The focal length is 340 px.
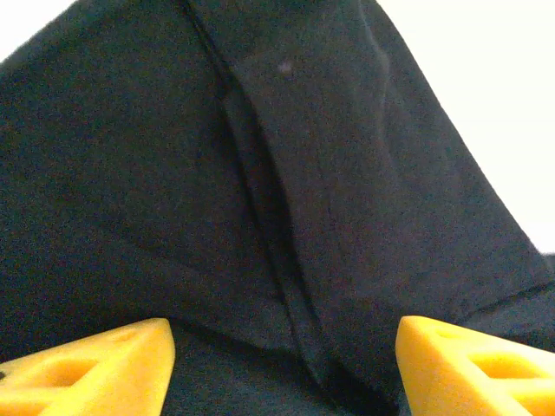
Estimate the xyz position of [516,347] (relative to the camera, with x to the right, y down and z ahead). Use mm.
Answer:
(50, 30, 71)

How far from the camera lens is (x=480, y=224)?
14.8cm

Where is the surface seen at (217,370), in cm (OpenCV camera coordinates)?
(-1.8, 4.9, 10.1)

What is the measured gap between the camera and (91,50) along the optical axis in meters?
0.092

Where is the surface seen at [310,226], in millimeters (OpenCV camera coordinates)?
(11, 6, 115)

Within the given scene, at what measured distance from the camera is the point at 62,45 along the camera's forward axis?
8.9cm

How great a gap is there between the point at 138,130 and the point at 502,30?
7.27 inches

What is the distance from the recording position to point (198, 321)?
0.326 ft

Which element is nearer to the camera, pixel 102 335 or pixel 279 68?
pixel 102 335

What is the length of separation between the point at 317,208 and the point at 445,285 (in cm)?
6.8

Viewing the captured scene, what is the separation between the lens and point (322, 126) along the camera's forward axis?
11.4cm

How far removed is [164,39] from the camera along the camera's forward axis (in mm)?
101

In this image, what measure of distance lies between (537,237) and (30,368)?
0.213 metres

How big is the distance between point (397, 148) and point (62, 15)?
0.375 feet

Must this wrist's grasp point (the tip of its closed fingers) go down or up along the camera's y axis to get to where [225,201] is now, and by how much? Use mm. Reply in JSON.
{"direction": "up", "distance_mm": 37}

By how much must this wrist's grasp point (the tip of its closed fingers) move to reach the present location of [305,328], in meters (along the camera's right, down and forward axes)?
(0.008, 0.005, 0.020)

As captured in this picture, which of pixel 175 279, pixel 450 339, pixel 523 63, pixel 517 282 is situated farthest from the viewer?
pixel 523 63

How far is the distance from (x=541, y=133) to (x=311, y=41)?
0.153 meters

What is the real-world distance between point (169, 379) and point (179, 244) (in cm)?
3.7

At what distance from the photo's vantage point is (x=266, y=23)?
10.8cm

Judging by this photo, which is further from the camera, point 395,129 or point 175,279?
point 395,129

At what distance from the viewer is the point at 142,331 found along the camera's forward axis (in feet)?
0.268

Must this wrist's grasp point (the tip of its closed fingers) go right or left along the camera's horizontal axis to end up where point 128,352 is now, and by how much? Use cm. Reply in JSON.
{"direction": "left", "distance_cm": 3.3}

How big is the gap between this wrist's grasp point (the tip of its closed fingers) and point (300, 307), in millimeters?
21

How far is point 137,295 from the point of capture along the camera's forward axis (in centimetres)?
9.4

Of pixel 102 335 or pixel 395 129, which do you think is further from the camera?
pixel 395 129

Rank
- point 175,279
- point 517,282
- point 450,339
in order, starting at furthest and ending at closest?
point 517,282 > point 175,279 > point 450,339
